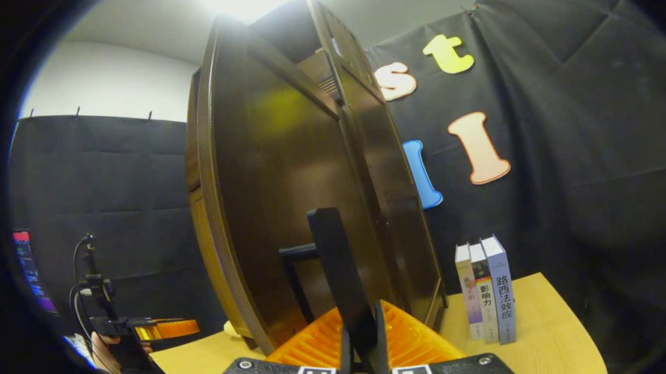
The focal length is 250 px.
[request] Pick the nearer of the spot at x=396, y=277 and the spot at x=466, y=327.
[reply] spot at x=396, y=277
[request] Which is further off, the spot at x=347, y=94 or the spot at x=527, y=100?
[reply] spot at x=527, y=100
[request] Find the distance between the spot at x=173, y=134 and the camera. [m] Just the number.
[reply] 1.367
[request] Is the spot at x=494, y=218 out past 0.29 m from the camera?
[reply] yes
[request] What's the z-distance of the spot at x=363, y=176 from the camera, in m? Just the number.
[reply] 0.334
